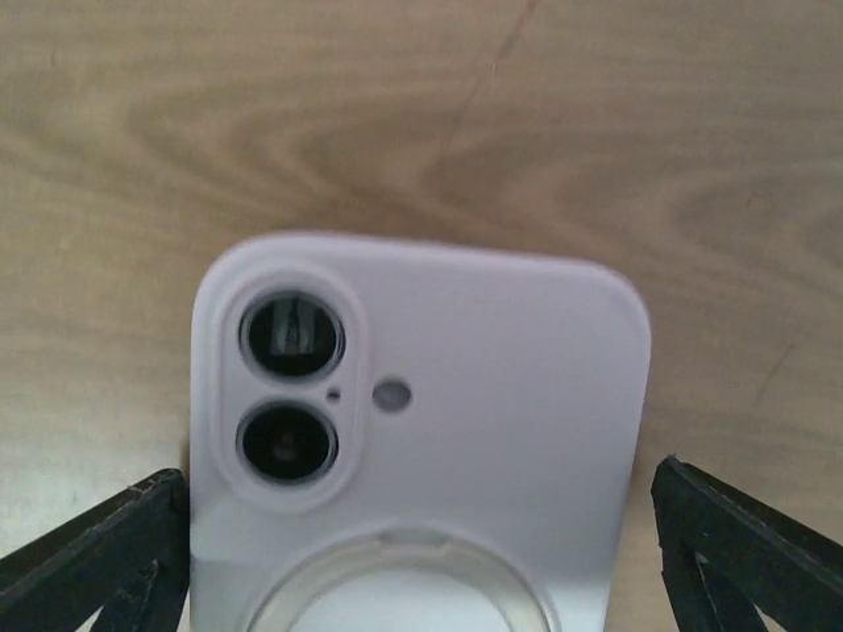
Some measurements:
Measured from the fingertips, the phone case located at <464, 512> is 1.1 cm away.
